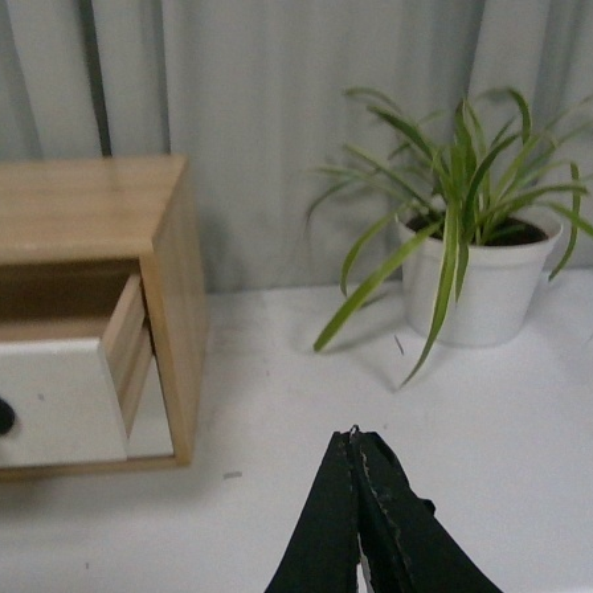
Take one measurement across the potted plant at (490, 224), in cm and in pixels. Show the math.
Real span ≈ 29.2 cm
Opposite edges: (489, 91), (492, 343)
Apparent span = √((492 − 489)² + (343 − 91)²) = 252 px
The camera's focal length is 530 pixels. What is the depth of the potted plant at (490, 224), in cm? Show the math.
Depth = focal length × real span ÷ apparent span = 530 × 29.2 ÷ 252 = 61.4 cm
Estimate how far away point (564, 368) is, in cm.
57.3
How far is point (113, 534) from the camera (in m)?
0.402
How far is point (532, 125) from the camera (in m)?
0.635
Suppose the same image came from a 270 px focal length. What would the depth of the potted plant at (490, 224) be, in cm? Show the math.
Depth = focal length × real span ÷ apparent span = 270 × 29.2 ÷ 252 = 31.3 cm
